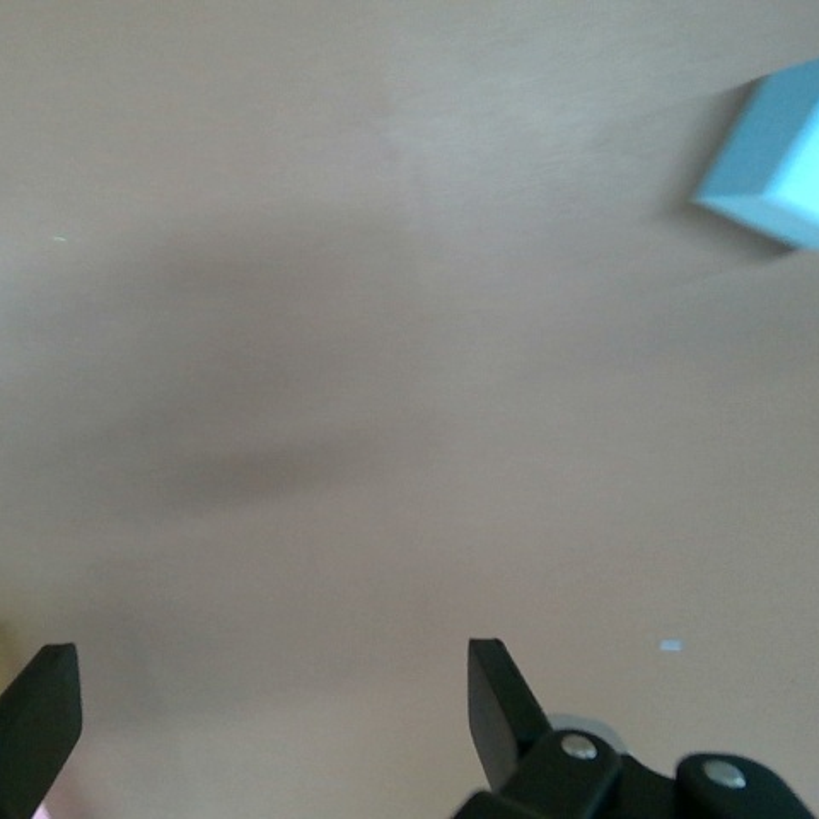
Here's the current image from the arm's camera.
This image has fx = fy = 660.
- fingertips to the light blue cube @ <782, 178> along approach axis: 10.7 cm
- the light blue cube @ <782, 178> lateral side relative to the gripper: right
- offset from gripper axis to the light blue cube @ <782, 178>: right by 19.4 cm; up by 14.0 cm
